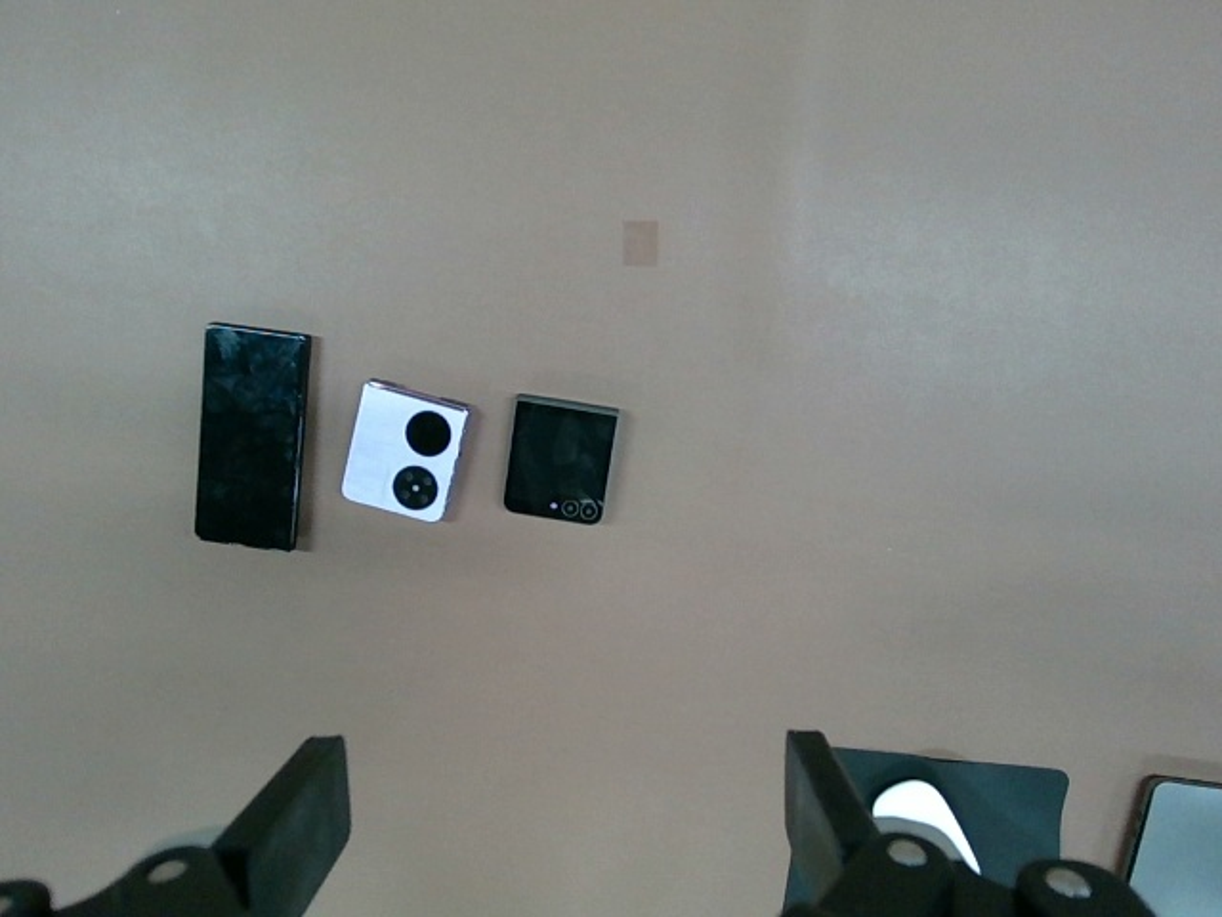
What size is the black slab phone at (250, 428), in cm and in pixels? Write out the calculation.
True span ≈ 15.3 cm
Edge pixels: (243, 542), (258, 329)
Span in pixels = √((258 - 243)² + (542 - 329)²) = 214 px
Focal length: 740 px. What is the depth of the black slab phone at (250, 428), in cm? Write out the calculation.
Depth = focal length × true span / span in pixels = 740 × 15.3 / 214 = 52.9 cm
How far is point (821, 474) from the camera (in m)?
0.529
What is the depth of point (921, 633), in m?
0.550
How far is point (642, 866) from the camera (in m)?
0.586
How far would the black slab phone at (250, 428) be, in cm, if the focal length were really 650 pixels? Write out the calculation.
Depth = focal length × true span / span in pixels = 650 × 15.3 / 214 = 46.5 cm
